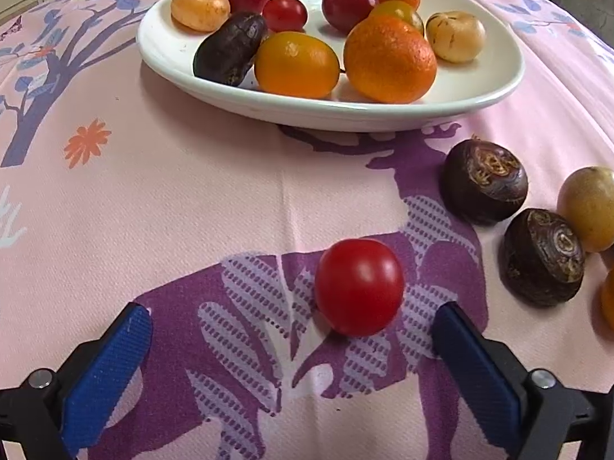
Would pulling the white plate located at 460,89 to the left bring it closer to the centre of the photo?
yes
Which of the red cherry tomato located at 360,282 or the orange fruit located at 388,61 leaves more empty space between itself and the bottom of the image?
the orange fruit
